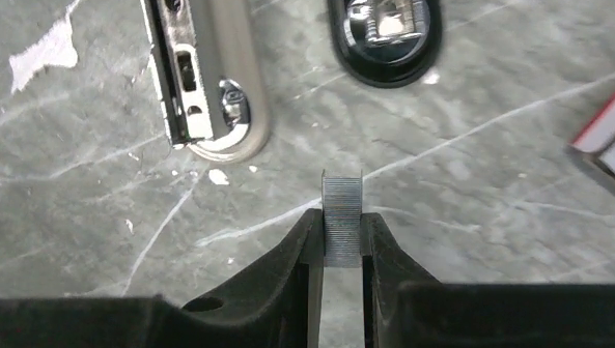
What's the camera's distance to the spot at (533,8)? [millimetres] 154 millimetres
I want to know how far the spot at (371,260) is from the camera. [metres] 0.097 metres
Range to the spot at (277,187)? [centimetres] 19.0 centimetres
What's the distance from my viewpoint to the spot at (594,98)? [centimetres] 15.9 centimetres
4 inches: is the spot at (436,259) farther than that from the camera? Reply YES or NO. YES
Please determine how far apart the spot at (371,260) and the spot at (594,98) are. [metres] 0.124 metres
